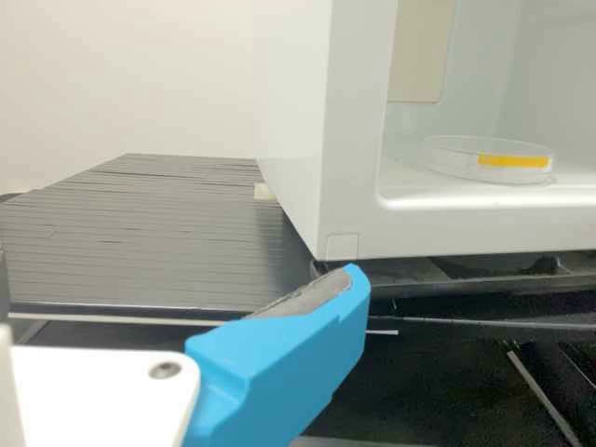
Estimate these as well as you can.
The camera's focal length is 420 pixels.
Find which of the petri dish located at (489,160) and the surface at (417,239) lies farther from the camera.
the petri dish located at (489,160)
